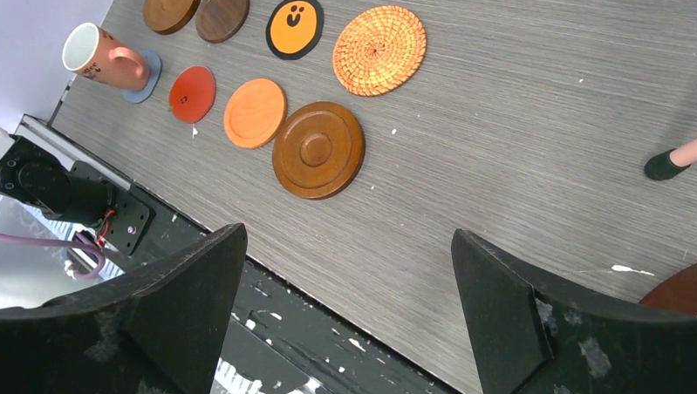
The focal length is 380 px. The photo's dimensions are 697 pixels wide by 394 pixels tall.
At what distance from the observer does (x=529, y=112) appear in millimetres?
338

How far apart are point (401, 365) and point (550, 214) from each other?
7.34 inches

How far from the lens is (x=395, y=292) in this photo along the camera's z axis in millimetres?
356

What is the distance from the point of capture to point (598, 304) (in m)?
0.07

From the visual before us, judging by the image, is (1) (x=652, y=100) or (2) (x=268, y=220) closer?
(1) (x=652, y=100)

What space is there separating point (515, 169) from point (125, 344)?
32.8 centimetres

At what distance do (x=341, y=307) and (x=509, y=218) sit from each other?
0.18 m

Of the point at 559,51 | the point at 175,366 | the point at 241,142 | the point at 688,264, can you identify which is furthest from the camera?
the point at 241,142

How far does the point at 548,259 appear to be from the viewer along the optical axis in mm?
310

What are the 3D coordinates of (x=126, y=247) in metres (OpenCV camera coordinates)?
(-0.293, 0.066, 0.498)

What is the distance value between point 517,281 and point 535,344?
1.5cm

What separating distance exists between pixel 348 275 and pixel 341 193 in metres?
0.09

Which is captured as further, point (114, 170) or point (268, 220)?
point (114, 170)

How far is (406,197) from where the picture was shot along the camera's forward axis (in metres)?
0.37

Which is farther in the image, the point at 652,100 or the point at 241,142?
the point at 241,142

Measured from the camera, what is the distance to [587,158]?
313 millimetres

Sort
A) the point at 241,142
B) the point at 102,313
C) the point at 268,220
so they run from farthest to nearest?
the point at 241,142 → the point at 268,220 → the point at 102,313

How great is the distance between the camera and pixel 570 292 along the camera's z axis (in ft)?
0.27

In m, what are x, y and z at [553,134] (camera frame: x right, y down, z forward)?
(0.180, -0.055, 0.327)

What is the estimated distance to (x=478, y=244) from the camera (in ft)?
0.40

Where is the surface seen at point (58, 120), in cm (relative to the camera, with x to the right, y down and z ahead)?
(-49.3, -13.0, 64.0)

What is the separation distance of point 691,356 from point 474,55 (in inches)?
14.54

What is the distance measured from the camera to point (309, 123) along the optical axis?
0.42m
